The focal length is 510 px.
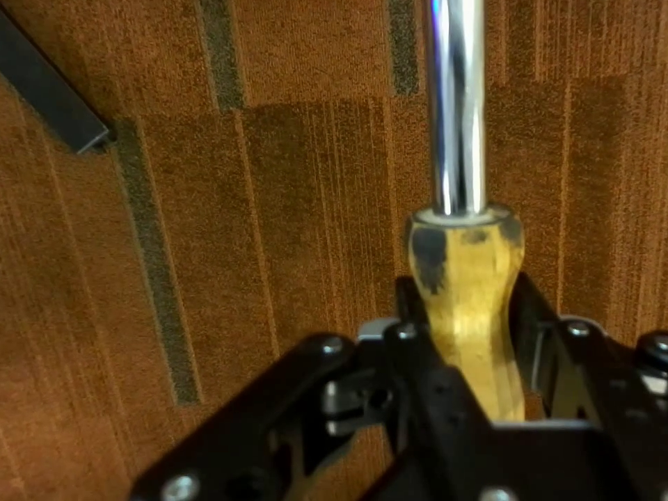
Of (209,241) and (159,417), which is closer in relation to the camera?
(209,241)

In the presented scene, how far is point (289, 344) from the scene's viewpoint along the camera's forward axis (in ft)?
3.649

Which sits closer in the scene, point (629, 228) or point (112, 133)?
point (112, 133)

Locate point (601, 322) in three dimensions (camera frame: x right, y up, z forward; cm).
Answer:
(60.6, -16.3, 111.9)

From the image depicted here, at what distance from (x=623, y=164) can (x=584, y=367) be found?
3.477 feet

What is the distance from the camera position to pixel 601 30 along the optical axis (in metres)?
0.914

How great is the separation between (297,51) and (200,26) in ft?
0.554

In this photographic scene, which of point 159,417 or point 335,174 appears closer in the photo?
point 335,174

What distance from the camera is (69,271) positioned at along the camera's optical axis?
1.042m

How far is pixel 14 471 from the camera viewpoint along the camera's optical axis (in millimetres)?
1198

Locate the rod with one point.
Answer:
(458, 125)

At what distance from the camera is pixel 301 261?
1048mm

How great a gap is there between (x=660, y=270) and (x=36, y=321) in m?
1.322

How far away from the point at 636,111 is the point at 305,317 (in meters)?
0.783

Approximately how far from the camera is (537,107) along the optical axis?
957 millimetres

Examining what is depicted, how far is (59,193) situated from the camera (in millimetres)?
991

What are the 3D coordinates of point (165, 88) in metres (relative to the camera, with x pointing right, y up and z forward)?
(-0.298, 0.288, 0.933)

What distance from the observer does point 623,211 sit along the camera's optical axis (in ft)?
3.381
